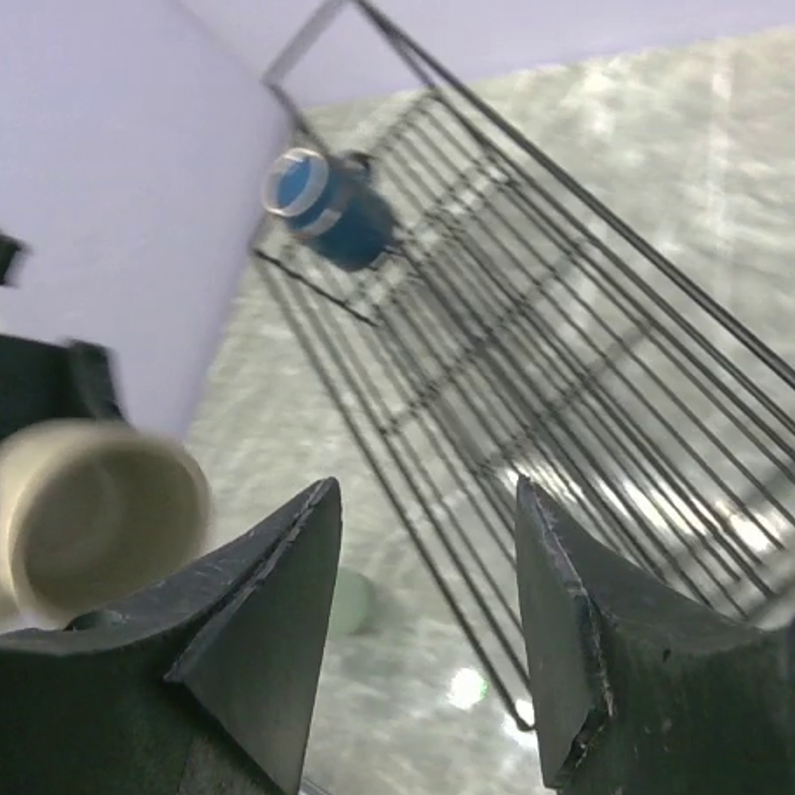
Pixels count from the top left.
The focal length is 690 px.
If the picture were reflected across its vertical centre line, is the dark navy mug then to the left or right of the beige cup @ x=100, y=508?
left
If the photo were rotated 360 degrees, which side would the beige cup end up on, left or right?
left
A rangefinder aimed at the dark navy mug accidentally measured the beige cup instead. Is the resulting reading for the dark navy mug too high or too low?
too low
With respect to the dark navy mug, does a leftward slide of the gripper in the camera image move it toward it or away from it?
toward it
With y growing downward, would a filter keeping objects whose y is smaller than the y of the beige cup keep the dark navy mug?
yes
